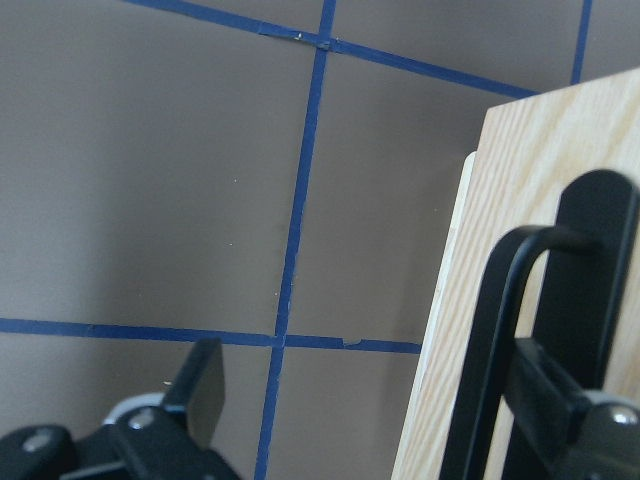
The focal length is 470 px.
**Which object has the greater depth, point (166, 121) or point (524, 401)? Answer in a sentence.**
Point (166, 121) lies farther out.

**Compute the depth difference, point (562, 109) minus the handle at (500, 350). Tell me briefly.**
6.0 cm more distance.

**what is distance of point (590, 63) to the camera
Answer in a sentence.**
The camera is 42.6 cm from point (590, 63).

**Point (590, 63) and the handle at (500, 350): distance? Answer in a sentence.**
They're about 39.5 cm apart.

